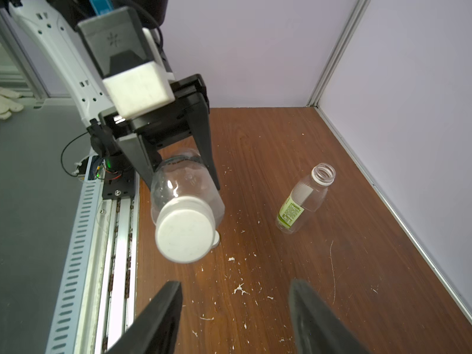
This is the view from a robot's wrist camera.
Q1. Distance, please: fingertips to the yellow-green label.
A1. 14.4 inches

Q2. What is the distance that the fingertips are from the bottle at <305, 199>?
A2. 13.5 inches

Q3. In this picture, how far from the camera is the white cap at <185, 231>?
A3. 5.2 inches

Q4. Are the gripper and the white cap at <185, 231> aligned to within 0.56 inches? Return a boolean.
A4. false

